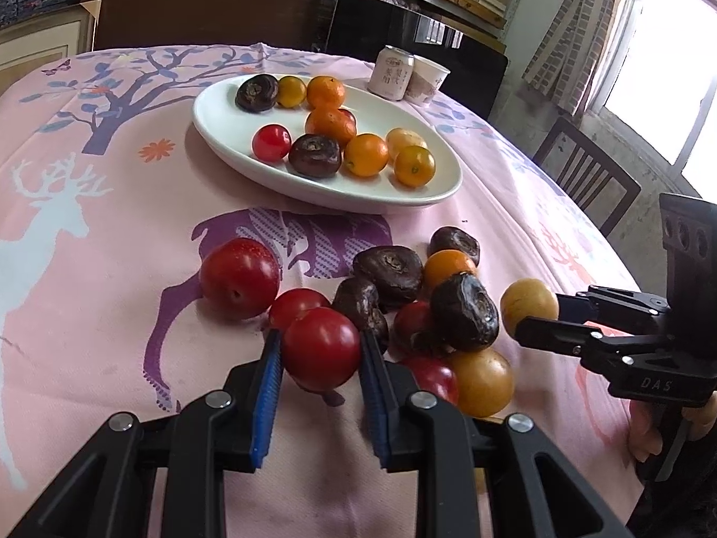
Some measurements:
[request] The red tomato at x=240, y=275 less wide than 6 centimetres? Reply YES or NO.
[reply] YES
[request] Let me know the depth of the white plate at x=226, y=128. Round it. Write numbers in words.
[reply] twenty-seven centimetres
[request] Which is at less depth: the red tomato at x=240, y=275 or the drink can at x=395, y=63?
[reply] the red tomato
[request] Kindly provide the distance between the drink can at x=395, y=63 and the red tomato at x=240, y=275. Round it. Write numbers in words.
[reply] forty-eight centimetres
